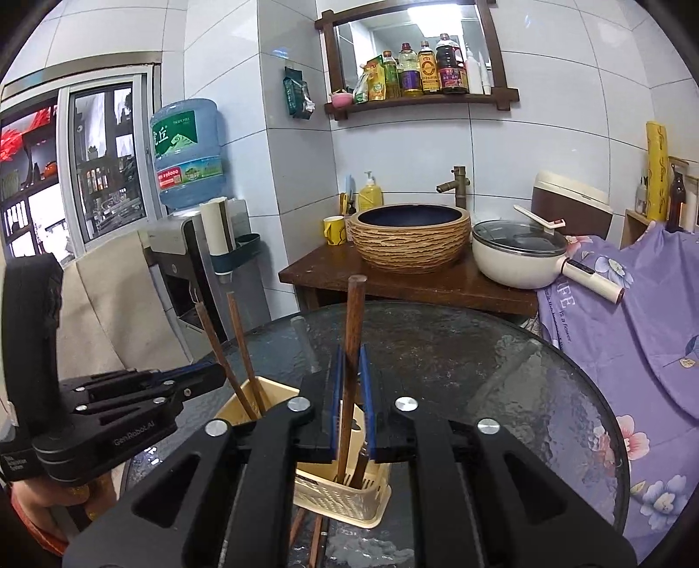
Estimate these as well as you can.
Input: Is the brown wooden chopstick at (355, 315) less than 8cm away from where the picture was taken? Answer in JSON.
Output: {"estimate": false}
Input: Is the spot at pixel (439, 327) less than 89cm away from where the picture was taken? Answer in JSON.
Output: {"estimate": true}
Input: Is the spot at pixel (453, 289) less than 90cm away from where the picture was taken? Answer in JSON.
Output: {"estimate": true}
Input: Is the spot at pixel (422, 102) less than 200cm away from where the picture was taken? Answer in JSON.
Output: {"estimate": true}
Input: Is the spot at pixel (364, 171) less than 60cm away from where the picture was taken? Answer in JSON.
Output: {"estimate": false}
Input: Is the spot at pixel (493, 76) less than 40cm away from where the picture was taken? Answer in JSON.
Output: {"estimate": false}
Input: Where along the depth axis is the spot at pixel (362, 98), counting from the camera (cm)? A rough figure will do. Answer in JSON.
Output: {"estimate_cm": 85}
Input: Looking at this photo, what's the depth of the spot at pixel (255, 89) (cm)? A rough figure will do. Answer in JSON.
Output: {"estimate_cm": 68}
